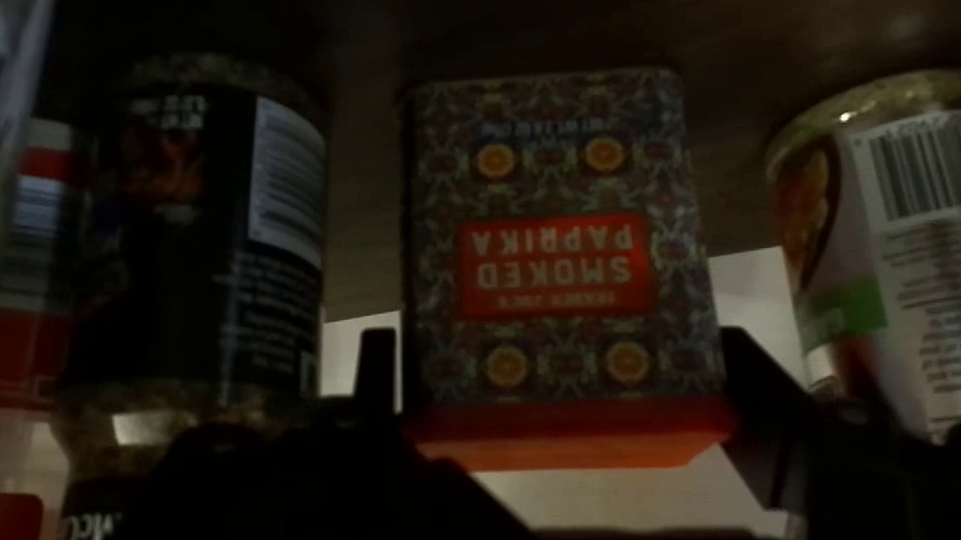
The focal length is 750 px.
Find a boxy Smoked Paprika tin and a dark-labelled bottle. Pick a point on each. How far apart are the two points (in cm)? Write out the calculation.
Boxy Smoked Paprika tin: pixel (553, 175), depth ≈ 15.4 cm
Dark-labelled bottle: pixel (193, 259), depth ≈ 14.0 cm
Gap across the image ≈ 7.2 cm
Depth gap = 15.4 - 14.0 = 1.4 cm
Straight-line distance = √(gap across the image² + depth gap²) = √(7.2² + 1.4²) = 7.3 cm
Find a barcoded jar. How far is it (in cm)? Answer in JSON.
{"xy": [935, 239], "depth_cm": 15.5}
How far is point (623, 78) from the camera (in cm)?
16.1
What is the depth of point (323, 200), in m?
0.168
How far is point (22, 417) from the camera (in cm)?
13.6
